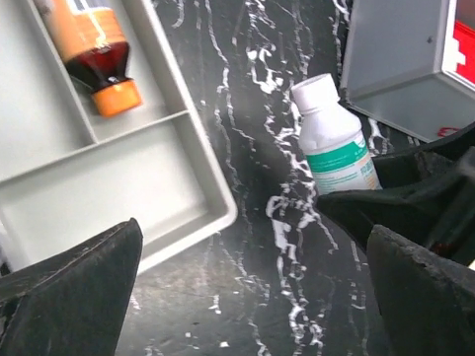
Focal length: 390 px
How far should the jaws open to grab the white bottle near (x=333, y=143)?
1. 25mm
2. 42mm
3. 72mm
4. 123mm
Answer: 2. 42mm
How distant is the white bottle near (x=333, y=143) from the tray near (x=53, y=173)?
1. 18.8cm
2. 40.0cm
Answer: 1. 18.8cm
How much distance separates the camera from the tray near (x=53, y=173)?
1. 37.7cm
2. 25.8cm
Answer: 2. 25.8cm
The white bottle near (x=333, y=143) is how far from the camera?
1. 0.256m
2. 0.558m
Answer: 1. 0.256m
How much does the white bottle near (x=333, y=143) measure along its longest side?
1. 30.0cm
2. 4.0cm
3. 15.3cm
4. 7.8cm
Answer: 4. 7.8cm
